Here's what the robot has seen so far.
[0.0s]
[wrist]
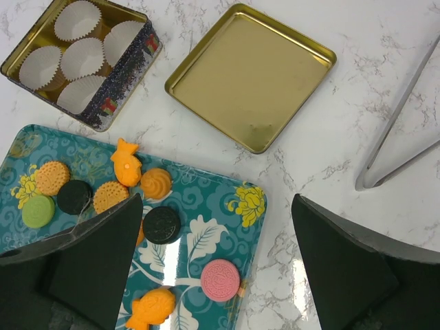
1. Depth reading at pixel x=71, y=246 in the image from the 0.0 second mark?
3.2 in.
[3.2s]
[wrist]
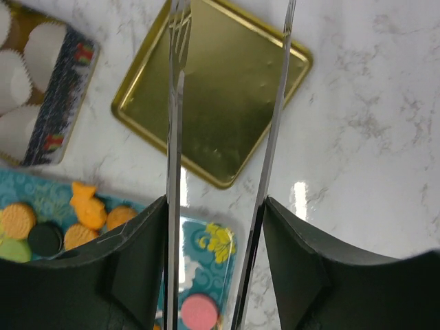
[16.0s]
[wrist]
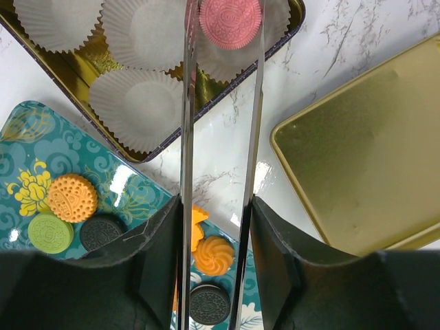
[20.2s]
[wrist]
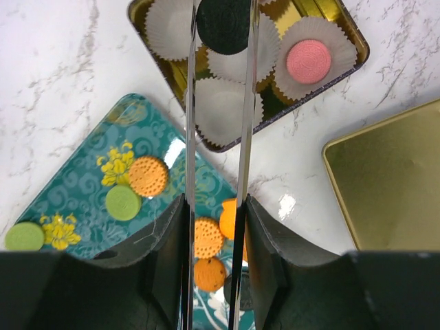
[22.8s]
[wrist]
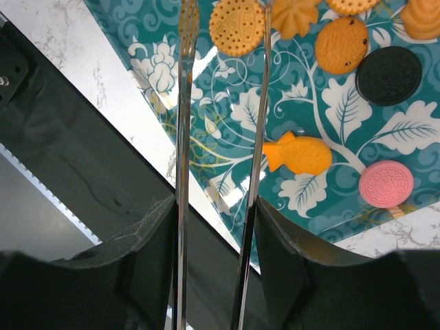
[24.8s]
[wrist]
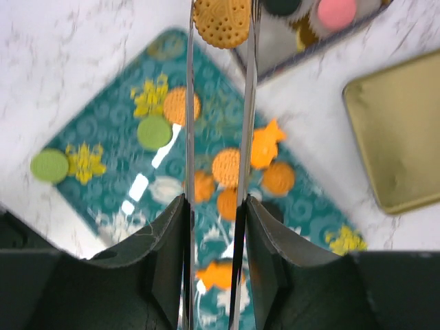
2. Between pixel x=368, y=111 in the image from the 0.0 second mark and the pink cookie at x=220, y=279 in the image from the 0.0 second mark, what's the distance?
10.7 in.
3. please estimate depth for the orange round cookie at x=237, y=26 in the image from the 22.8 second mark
8.7 in.
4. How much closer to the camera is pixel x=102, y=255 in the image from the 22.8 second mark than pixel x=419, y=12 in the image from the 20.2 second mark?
7.7 in.
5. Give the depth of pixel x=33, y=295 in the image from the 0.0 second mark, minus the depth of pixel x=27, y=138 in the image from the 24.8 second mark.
-12.2 in.
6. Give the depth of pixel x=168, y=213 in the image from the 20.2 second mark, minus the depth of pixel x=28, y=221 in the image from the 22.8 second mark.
-8.8 in.
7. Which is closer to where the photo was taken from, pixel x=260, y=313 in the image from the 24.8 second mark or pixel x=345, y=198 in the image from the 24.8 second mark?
Pixel x=260, y=313 in the image from the 24.8 second mark.
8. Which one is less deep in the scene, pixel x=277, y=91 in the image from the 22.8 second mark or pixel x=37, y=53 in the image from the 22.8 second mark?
Pixel x=277, y=91 in the image from the 22.8 second mark.
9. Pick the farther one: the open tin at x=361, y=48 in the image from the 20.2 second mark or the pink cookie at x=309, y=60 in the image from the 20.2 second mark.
The pink cookie.
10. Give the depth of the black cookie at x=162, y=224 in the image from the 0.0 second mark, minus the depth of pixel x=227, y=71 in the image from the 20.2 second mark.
2.0 in.
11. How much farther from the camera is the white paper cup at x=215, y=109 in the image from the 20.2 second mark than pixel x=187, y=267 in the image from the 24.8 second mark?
6.7 in.
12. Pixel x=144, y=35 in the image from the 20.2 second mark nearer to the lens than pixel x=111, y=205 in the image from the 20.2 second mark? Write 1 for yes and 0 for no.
1
